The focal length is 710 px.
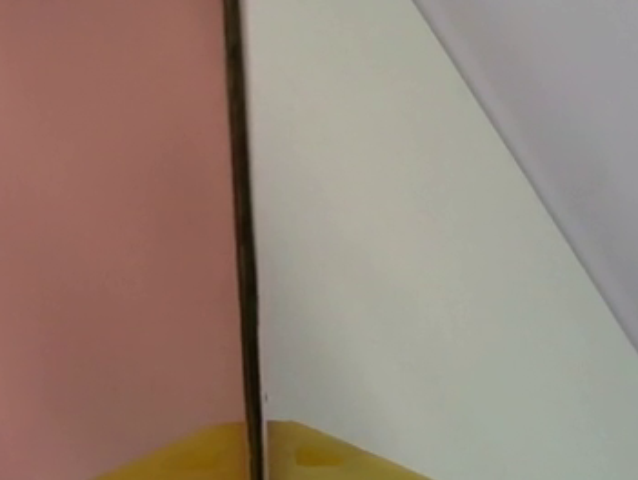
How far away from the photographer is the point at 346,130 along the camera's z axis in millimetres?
399

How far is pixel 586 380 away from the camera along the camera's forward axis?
0.467m

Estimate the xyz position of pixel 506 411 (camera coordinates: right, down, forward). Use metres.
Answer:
(0.100, 0.092, 0.403)

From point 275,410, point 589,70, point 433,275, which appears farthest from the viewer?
point 589,70

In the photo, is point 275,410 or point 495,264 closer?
point 275,410

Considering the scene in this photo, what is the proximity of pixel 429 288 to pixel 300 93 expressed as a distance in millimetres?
127

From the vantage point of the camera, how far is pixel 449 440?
14.33 inches

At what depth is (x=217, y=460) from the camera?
83 millimetres

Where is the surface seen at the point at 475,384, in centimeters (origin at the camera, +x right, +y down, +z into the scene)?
(8.2, 7.6, 39.3)

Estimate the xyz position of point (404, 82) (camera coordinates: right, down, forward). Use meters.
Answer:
(0.054, -0.101, 0.456)

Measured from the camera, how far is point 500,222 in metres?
0.471

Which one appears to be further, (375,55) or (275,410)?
(375,55)

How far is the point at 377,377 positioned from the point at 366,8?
9.64 inches

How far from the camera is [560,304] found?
482 millimetres

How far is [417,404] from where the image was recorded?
1.174ft

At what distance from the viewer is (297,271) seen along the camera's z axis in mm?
335

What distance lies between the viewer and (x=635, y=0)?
17.44 inches

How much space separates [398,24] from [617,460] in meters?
0.305

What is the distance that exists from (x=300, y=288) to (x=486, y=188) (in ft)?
0.629

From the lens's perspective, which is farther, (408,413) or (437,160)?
(437,160)

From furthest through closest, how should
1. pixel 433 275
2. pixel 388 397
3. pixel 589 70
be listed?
1. pixel 589 70
2. pixel 433 275
3. pixel 388 397

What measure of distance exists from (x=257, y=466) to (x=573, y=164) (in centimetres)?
47.1

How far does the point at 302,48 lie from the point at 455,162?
12.8 cm
